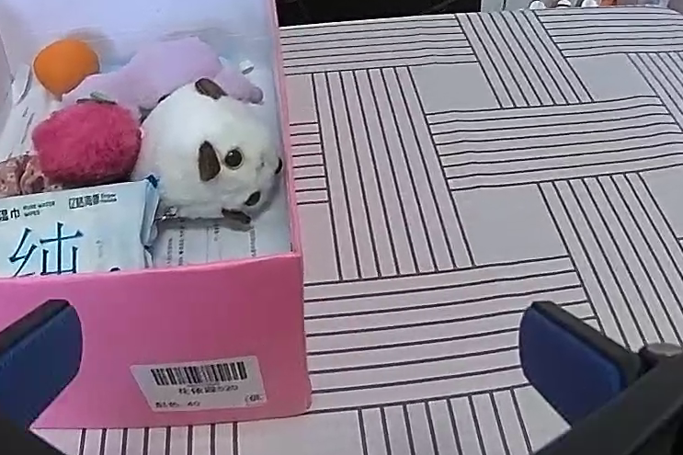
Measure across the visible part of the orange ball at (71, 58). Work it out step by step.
Physical span ≈ 4.2 cm
Edge pixels: (38, 81), (90, 46)
Span in pixels = sqrt((90 - 38)^2 + (81 - 46)^2) = 63 px
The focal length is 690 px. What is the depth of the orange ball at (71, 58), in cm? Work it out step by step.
Depth = focal length * physical span / span in pixels = 690 * 4.2 / 63 = 46.0 cm
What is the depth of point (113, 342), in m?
0.238
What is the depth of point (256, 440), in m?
0.280
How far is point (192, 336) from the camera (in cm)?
23.8
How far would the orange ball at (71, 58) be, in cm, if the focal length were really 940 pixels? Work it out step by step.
Depth = focal length * physical span / span in pixels = 940 * 4.2 / 63 = 62.7 cm
